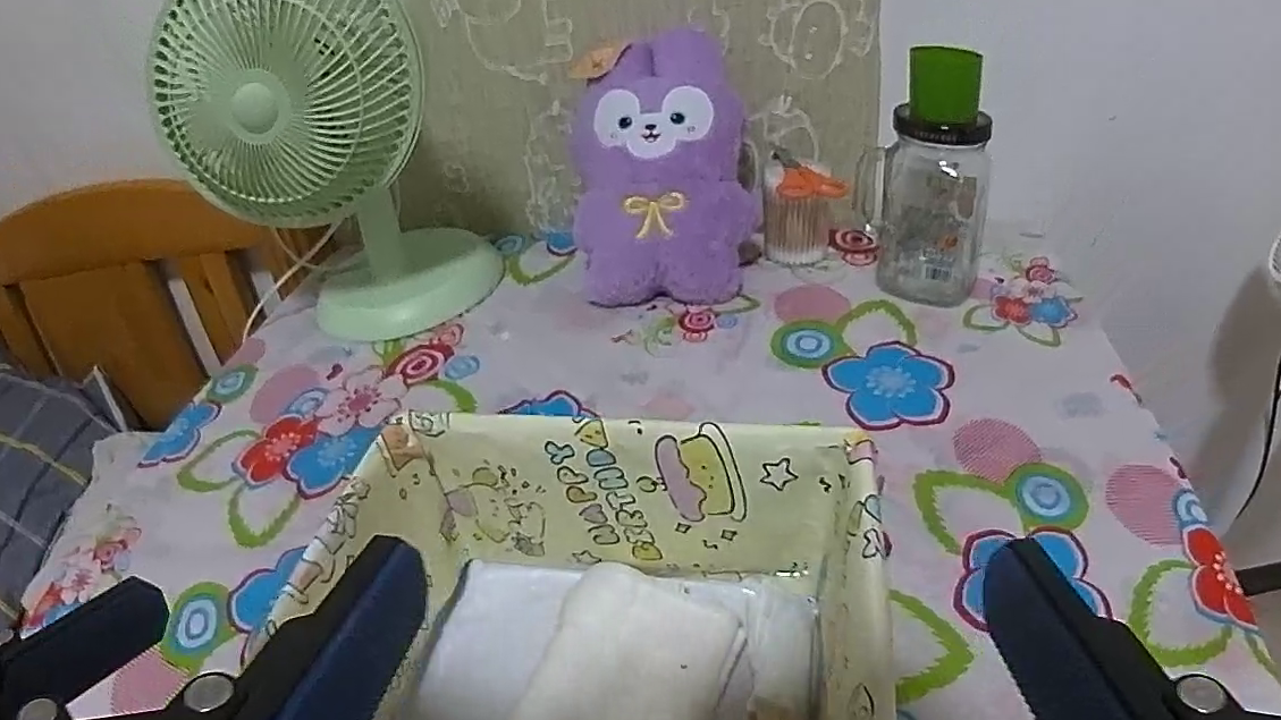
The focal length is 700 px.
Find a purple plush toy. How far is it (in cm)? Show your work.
Location: (666, 213)
Edge pixels: (577, 170), (737, 165)
Span in pixels = √((737 - 577)² + (170 - 165)²) = 160 px
Actual span ≈ 12.4 cm
Distance = focal length · actual span / span in pixels = 700 · 12.4 / 160 = 54.2 cm
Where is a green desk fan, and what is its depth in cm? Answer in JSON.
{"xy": [283, 60], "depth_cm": 35.6}
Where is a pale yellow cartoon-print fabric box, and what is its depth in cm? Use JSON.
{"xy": [692, 500], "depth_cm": 27.7}
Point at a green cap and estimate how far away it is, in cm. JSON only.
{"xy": [944, 75], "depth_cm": 42.9}
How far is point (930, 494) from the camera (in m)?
0.357
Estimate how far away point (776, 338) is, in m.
0.490
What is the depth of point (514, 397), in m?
0.452
